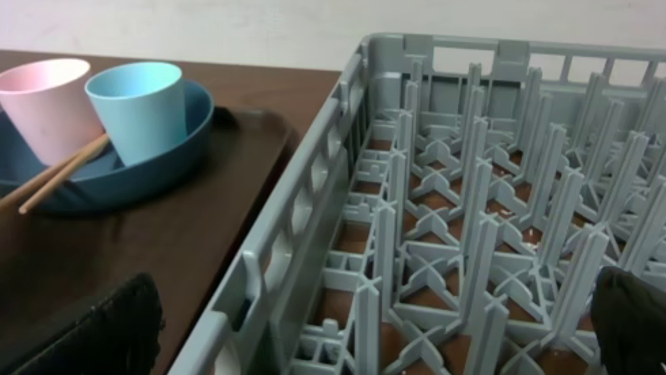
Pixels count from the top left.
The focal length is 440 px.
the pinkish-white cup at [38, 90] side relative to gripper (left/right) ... Left.
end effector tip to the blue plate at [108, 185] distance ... 31 centimeters.
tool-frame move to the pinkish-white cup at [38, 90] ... 27 centimeters left, 3 centimeters down and 27 centimeters forward.
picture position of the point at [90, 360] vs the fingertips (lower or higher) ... Lower.
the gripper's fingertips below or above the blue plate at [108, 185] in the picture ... Below.
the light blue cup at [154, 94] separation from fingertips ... 32 centimeters.
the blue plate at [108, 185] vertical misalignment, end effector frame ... 9 centimeters down.
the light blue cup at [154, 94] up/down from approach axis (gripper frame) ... 4 centimeters down.
